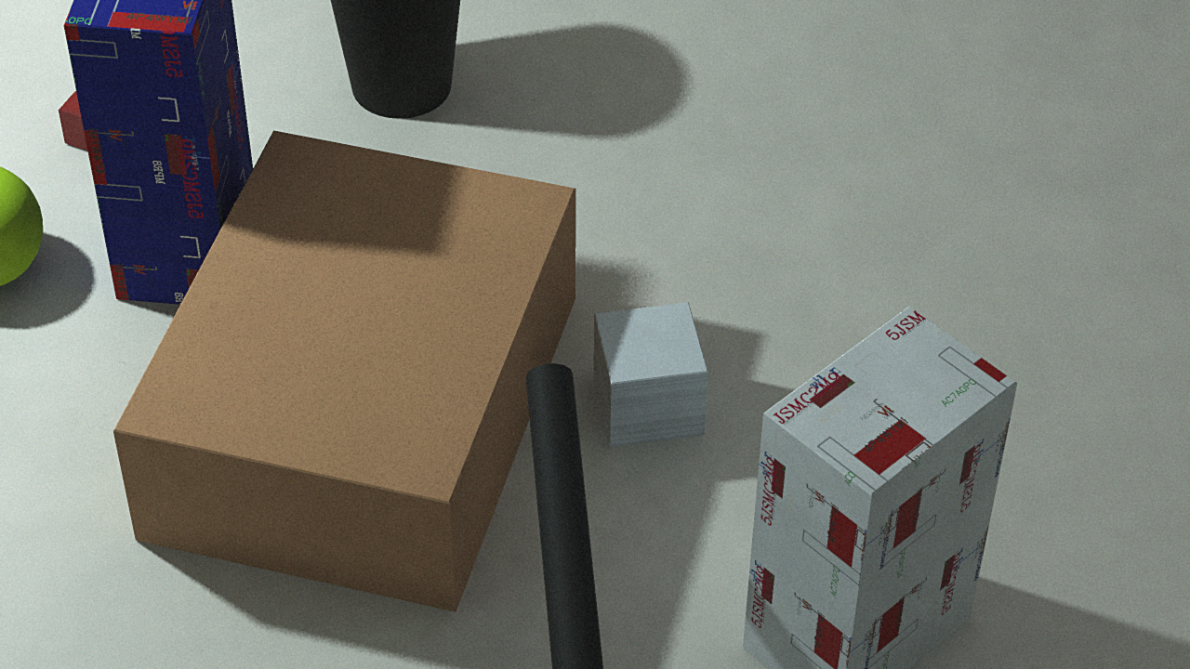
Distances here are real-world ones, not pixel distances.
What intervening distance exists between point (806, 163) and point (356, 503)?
392 mm

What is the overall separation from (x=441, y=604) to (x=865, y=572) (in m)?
0.229

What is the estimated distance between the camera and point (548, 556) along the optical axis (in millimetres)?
1084

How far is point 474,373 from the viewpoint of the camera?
1.185 meters

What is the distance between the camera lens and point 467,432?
1.159 meters

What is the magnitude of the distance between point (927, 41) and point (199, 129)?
47.6cm

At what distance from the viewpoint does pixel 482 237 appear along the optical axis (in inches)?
49.14

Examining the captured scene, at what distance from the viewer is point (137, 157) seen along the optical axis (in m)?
1.252

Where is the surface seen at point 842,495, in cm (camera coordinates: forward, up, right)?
(104.0, -6.8, 10.4)

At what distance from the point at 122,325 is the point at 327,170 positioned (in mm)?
145

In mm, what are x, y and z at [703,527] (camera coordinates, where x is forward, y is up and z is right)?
(1229, -96, 54)

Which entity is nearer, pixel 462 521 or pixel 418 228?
pixel 462 521

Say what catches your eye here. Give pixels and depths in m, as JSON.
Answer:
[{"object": "box", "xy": [160, 133], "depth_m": 1.238}]

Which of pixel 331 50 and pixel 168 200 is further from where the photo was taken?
pixel 331 50

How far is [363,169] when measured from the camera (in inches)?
50.45

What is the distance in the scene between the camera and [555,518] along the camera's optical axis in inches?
42.94

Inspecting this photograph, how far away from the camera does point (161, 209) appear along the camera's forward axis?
127.7 cm

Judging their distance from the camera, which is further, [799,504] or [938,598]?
[938,598]
